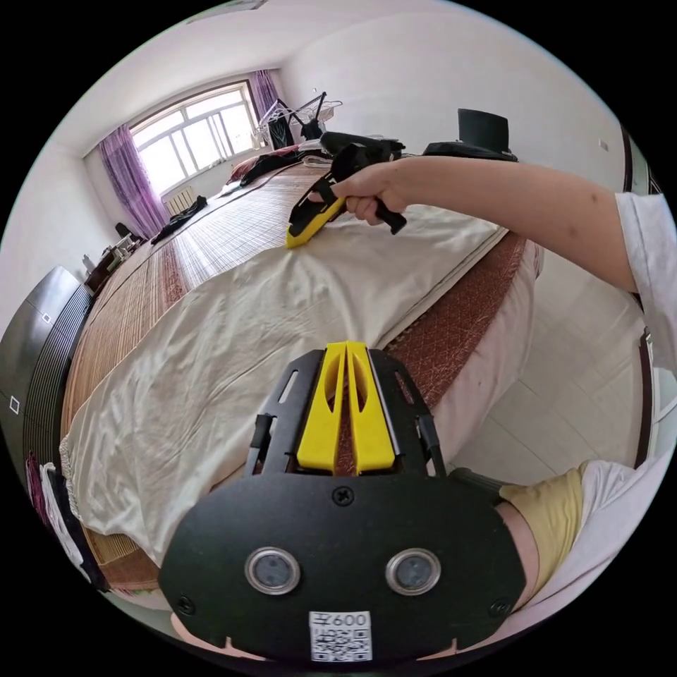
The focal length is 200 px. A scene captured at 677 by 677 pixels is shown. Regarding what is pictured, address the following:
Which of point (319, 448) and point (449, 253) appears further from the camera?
point (449, 253)

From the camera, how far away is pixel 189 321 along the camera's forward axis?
28.7cm

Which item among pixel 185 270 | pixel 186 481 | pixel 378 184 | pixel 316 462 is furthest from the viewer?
pixel 185 270

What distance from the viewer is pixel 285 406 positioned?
0.266ft

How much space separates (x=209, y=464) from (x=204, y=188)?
4570mm

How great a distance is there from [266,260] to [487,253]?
1.348ft

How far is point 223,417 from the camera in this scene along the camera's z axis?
0.192m

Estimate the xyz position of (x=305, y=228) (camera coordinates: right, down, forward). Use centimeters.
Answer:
(-6.6, -20.6, 31.4)

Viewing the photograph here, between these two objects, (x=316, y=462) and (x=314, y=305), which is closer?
(x=316, y=462)

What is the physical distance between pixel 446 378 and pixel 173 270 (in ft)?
2.558

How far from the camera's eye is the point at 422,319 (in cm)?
22.9

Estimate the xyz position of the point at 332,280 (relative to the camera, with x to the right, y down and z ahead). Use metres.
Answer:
(-0.014, -0.096, 0.284)

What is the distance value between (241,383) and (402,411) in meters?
0.194

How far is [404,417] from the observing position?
0.077 m

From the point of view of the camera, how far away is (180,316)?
11.78 inches

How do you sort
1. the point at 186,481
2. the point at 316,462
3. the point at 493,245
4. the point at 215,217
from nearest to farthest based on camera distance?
1. the point at 316,462
2. the point at 186,481
3. the point at 493,245
4. the point at 215,217

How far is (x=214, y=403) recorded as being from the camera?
0.202 m

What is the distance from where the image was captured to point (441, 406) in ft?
0.608

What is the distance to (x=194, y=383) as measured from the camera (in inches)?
8.63

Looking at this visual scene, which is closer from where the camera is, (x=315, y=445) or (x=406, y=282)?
(x=315, y=445)

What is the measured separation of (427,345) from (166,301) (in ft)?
1.933

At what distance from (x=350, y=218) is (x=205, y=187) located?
4.279 metres

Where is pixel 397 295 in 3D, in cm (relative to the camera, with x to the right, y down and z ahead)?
(7.1, -6.4, 24.6)
